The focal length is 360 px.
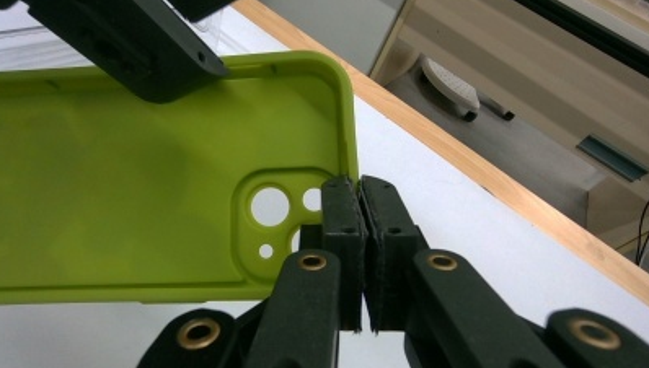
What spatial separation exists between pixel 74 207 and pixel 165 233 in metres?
0.029

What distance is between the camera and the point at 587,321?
0.173ft

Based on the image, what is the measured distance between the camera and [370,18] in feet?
4.641

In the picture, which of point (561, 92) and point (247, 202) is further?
point (561, 92)

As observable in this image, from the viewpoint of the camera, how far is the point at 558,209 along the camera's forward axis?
1597 mm

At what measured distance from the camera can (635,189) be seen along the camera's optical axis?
1226mm

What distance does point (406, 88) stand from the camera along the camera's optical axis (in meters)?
1.871

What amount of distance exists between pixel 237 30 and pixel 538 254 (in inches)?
16.96

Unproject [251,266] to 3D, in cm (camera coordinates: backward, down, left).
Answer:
(-10.0, 2.3, 2.0)

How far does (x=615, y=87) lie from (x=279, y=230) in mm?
1429

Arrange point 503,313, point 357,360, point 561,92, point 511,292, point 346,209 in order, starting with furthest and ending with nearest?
point 561,92
point 511,292
point 357,360
point 346,209
point 503,313

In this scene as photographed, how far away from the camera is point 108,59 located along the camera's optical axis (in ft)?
0.281

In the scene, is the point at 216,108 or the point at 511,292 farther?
the point at 511,292

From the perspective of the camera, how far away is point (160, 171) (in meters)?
0.103

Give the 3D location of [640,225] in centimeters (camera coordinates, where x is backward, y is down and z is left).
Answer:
(-127.3, 15.0, -113.9)

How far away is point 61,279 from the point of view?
9.9 cm

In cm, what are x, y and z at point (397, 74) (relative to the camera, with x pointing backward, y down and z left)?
(-184.9, -57.5, -37.9)

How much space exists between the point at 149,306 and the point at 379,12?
1435 mm

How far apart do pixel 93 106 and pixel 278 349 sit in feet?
0.325

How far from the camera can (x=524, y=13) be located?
1165 millimetres

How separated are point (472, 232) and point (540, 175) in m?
1.673

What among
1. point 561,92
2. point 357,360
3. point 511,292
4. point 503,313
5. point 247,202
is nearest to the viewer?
point 503,313

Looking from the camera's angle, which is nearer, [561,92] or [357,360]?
[357,360]
